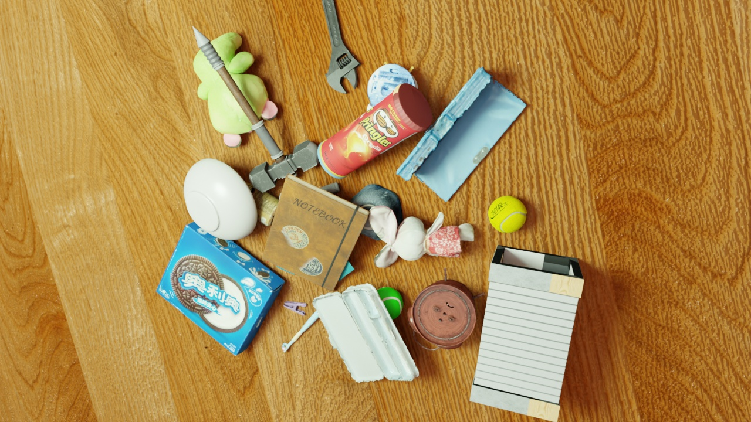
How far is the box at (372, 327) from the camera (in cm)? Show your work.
Edge pixels: (350, 286), (401, 381)
Actual size across the view ≈ 21.1 cm
Size in pixels = √((401 − 350)² + (381 − 286)²) = 108 px
Focal length ≈ 540 px
Depth = focal length × actual size / size in pixels = 540 × 21.1 / 108 = 105.5 cm
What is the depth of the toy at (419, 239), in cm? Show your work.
Edge pixels: (380, 239), (471, 225)
Actual size across the view ≈ 17.1 cm
Size in pixels = √((471 − 380)² + (239 − 225)²) = 92 px
Depth = focal length × actual size / size in pixels = 540 × 17.1 / 92 = 100.4 cm
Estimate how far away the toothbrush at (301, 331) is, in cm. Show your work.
Edge pixels: (318, 314), (282, 350)
Actual size across the view ≈ 10.8 cm
Size in pixels = √((318 − 282)² + (350 − 314)²) = 51 px
Depth = focal length × actual size / size in pixels = 540 × 10.8 / 51 = 114.4 cm
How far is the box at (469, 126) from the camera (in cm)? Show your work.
Edge pixels: (490, 75), (405, 180)
Actual size across the view ≈ 23.8 cm
Size in pixels = √((490 − 405)² + (180 − 75)²) = 135 px
Depth = focal length × actual size / size in pixels = 540 × 23.8 / 135 = 95.2 cm
